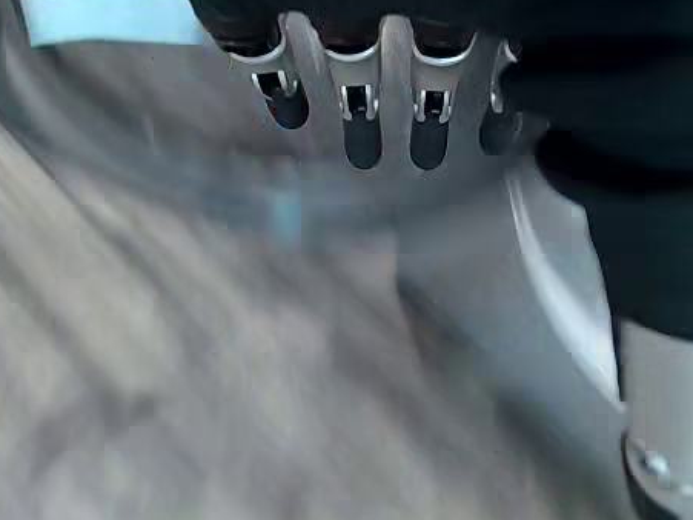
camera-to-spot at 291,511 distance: 545 mm
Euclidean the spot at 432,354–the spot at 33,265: 488 mm
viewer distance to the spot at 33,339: 589 mm
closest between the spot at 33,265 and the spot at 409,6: the spot at 409,6
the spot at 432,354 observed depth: 630 mm
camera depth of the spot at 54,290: 608 mm
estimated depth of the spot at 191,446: 565 mm
